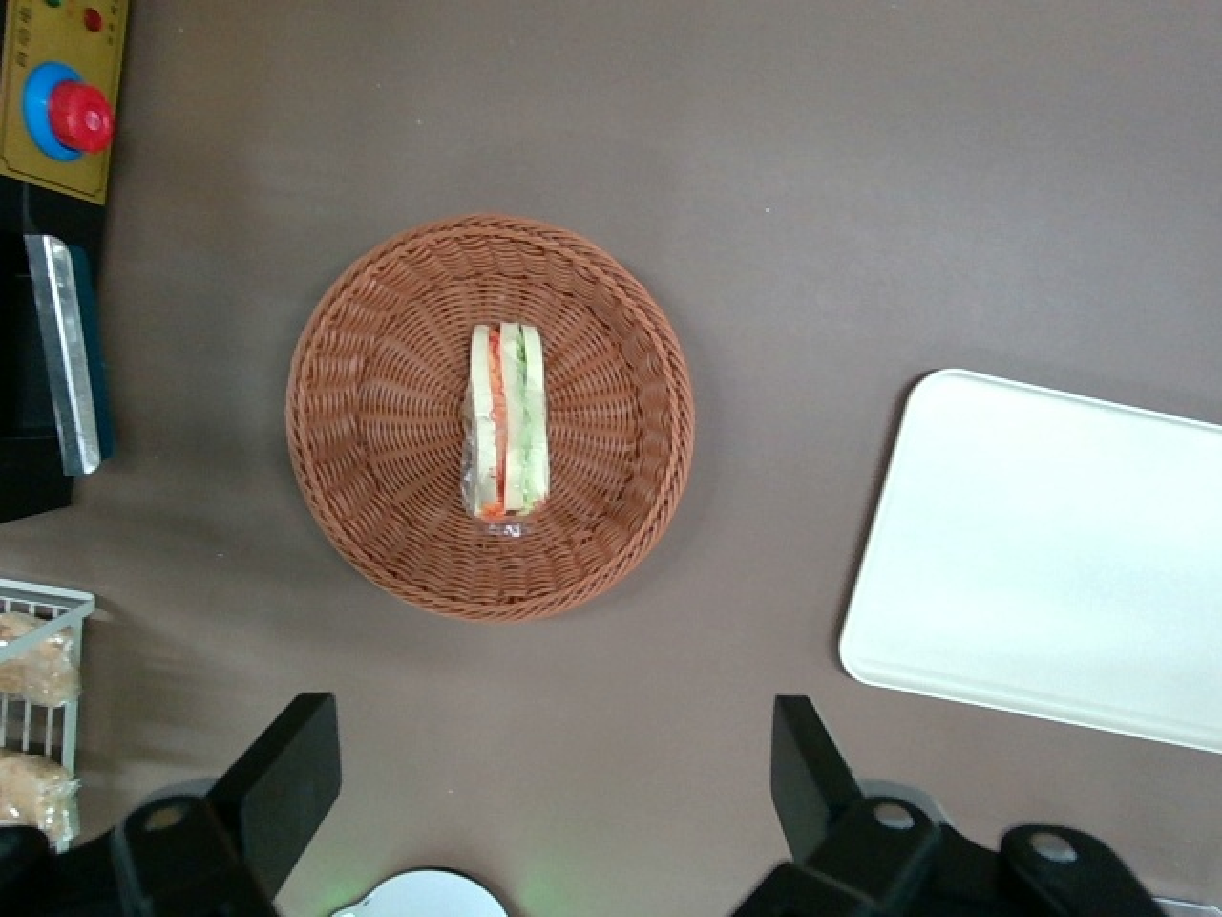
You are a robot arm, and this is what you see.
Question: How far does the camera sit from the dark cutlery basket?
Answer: Not in this picture.

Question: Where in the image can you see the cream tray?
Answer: x=1051, y=554

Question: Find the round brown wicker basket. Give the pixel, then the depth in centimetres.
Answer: x=375, y=476, 58.2 centimetres

